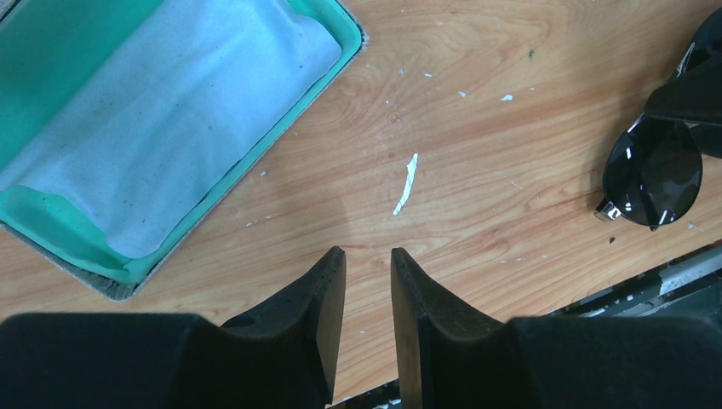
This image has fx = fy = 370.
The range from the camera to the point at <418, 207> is 7.8 inches.
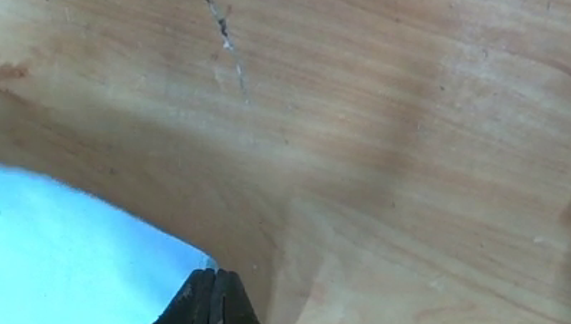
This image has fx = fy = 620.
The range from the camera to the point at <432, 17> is 5.9 inches.
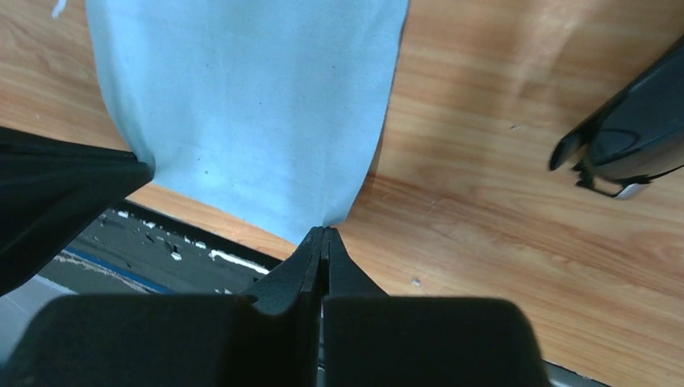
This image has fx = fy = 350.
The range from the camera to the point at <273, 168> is 6.1 inches.
